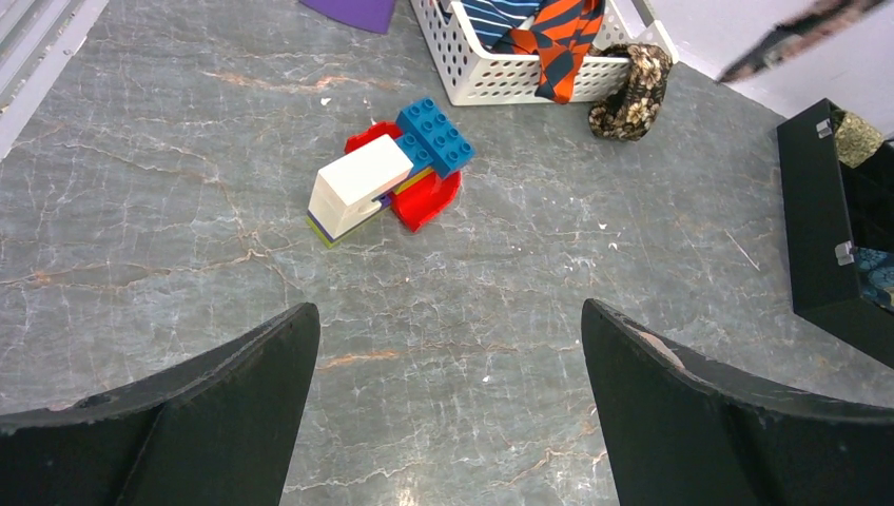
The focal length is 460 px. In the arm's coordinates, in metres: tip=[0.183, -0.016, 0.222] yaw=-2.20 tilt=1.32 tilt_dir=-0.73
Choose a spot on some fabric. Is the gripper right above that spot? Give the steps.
Fabric: at (625, 113)
Where the gripper would land: (338, 392)
Gap right in the picture ≈ 0.279 m
Gap up in the picture ≈ 0.310 m
Picture right, in the arm's axes = (cos(yaw), sin(yaw)) = (cos(-2.20), sin(-2.20)) = (-0.589, -0.808)
Picture up, in the arm's axes = (-sin(yaw), cos(yaw)) = (0.808, -0.589)
Move = gap right × picture right + gap up × picture up = 0.279 × (-0.589, -0.808) + 0.310 × (0.808, -0.589) = (0.086, -0.408) m
New position = tip + move = (0.183, -0.016) + (0.086, -0.408) = (0.269, -0.424) m
Length of the move = √(0.086² + (-0.408)²) = 0.417 m
Lined up (within 0.02 m)? 0.417 ≥ 0.02, so no
